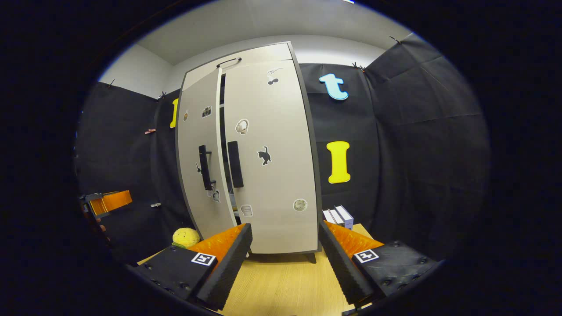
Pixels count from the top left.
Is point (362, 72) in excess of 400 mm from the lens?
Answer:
yes
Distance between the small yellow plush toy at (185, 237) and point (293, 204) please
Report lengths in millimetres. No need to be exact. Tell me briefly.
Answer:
That's roughly 720 mm.
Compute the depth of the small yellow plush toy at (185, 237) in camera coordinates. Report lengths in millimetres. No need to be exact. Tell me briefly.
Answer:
The depth is 564 mm.
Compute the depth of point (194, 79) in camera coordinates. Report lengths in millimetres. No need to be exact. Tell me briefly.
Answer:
About 426 mm from the camera.
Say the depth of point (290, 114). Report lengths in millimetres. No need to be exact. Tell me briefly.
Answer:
396 mm from the camera.
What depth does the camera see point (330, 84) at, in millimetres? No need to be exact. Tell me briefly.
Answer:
Its depth is about 865 mm.
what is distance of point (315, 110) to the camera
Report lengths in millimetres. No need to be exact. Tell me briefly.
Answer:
About 870 mm from the camera.
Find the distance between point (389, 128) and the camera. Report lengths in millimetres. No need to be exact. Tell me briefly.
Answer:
732 mm.
